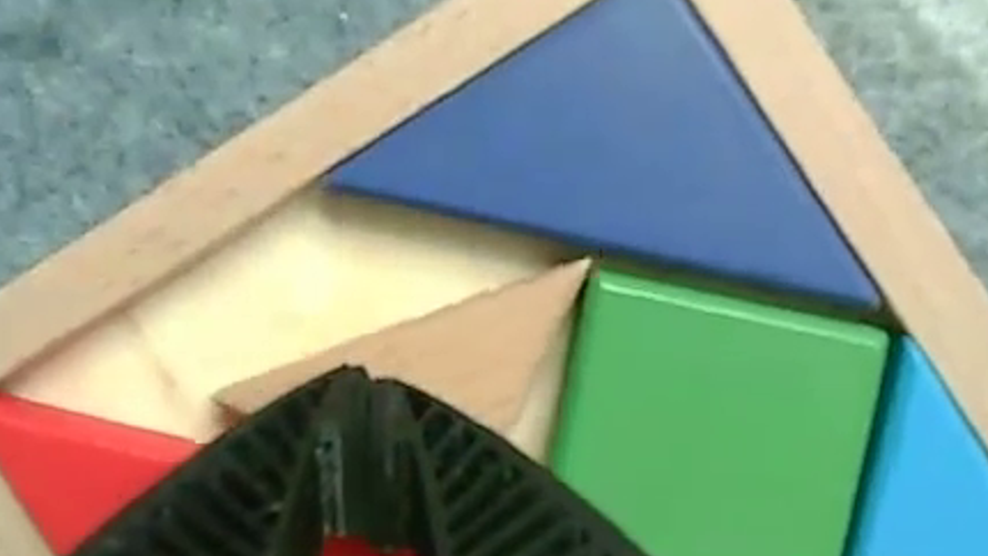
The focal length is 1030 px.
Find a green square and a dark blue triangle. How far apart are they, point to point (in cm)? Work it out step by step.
Green square: pixel (715, 417), depth ≈ 12.0 cm
Dark blue triangle: pixel (616, 136), depth ≈ 12.2 cm
Offset across the image ≈ 3.4 cm
Depth offset = 12.2 - 12.0 = 0.2 cm
Total distance = √(offset across the image² + depth offset²) = √(3.4² + 0.2²) = 3.4 cm
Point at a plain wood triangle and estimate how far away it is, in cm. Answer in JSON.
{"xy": [474, 352], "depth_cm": 12.4}
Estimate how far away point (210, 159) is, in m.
0.13
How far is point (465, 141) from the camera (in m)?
0.12
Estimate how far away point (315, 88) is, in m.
0.12
